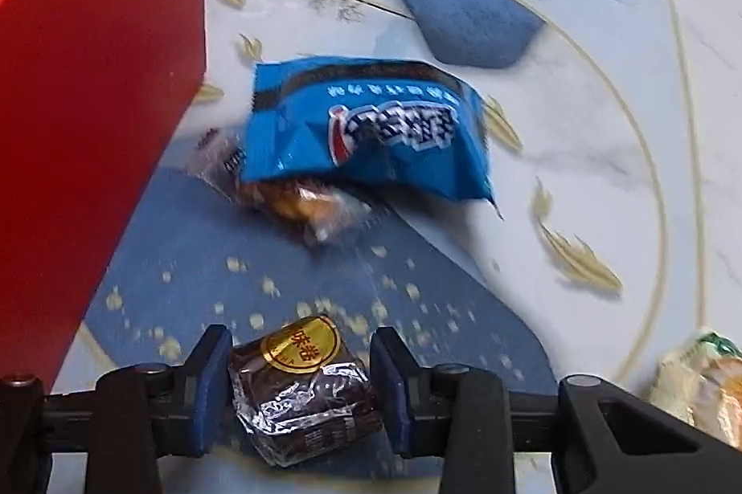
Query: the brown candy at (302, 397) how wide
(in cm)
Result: 3.2 centimetres
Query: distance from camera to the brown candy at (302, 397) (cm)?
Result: 13.7 centimetres
